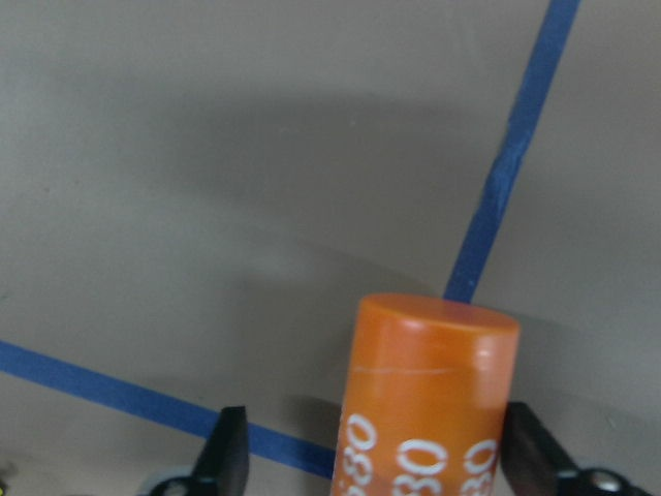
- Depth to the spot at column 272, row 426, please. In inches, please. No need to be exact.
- about 6in
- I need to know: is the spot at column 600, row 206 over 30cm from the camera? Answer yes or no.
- no
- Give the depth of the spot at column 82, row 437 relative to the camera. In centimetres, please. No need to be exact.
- about 16cm
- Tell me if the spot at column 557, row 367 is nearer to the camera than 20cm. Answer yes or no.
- yes
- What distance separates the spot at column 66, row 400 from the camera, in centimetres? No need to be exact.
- about 16cm
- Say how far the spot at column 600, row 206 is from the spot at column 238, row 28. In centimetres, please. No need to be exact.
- about 14cm
